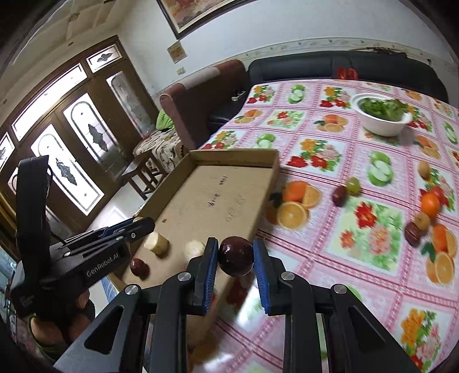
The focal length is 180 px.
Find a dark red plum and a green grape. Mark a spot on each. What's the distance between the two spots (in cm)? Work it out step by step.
Dark red plum: pixel (235, 255), depth ≈ 11.4 cm
Green grape: pixel (352, 185), depth ≈ 20.5 cm
Difference across the image ≈ 17.2 cm
Depth difference = 20.5 − 11.4 = 9.1 cm
Straight-line distance = √(difference across the image² + depth difference²) = √(17.2² + 9.1²) = 19.5 cm
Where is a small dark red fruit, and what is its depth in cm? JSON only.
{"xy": [138, 266], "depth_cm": 22.2}
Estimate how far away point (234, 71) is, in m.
1.437
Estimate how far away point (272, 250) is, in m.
0.207
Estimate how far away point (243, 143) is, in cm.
39.9
